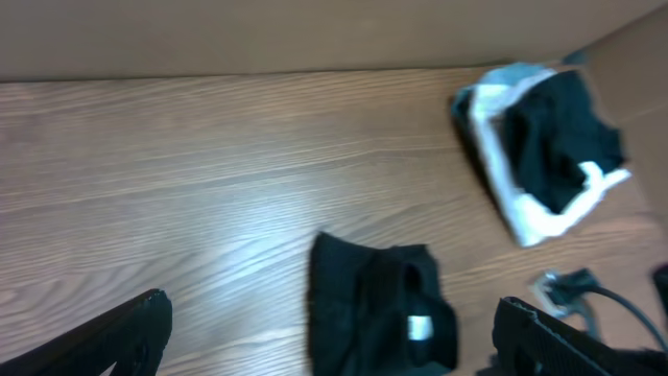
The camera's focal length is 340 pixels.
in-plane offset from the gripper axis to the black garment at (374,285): Right by 5.1 cm, down by 23.8 cm.
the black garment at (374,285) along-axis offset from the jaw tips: 27.4 cm.
